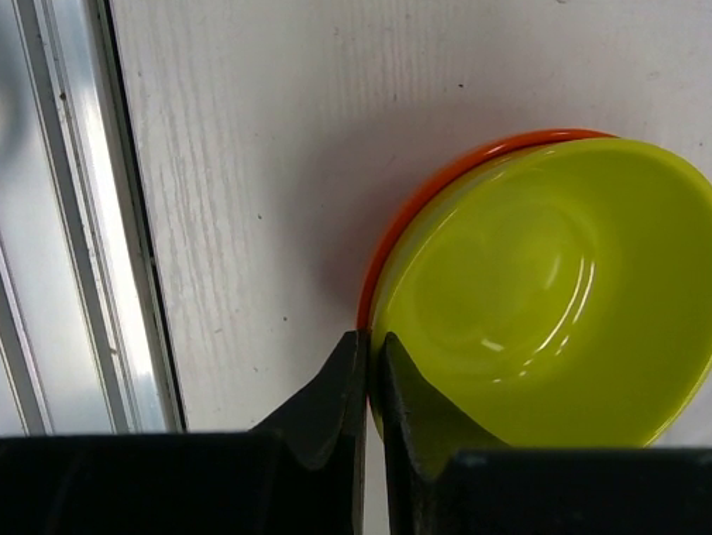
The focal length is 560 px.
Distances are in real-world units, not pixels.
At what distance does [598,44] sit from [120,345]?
0.664 ft

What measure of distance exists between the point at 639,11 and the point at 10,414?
10.59 inches

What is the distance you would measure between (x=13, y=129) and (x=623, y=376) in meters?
0.204

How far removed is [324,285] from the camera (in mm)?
209

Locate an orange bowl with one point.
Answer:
[506,144]

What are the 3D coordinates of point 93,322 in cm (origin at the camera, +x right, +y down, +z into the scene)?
(-9.2, 1.9, 19.8)

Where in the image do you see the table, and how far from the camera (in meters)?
(337, 78), 0.183 meters

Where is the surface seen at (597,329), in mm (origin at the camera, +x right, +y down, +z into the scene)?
(82, 21, 185)

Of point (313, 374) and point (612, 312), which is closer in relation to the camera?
point (313, 374)

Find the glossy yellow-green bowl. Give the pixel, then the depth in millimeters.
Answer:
[563, 290], 192 millimeters

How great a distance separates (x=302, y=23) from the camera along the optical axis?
0.578 feet

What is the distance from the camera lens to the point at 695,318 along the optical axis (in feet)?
0.496

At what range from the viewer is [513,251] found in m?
0.186

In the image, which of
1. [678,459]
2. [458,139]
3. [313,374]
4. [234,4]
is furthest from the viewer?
[458,139]

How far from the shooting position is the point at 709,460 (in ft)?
0.106

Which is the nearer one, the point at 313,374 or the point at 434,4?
the point at 313,374

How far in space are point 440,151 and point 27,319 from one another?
0.155m

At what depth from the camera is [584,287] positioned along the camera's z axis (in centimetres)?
19.0

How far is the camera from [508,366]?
19.4cm

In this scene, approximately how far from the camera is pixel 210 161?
187 millimetres
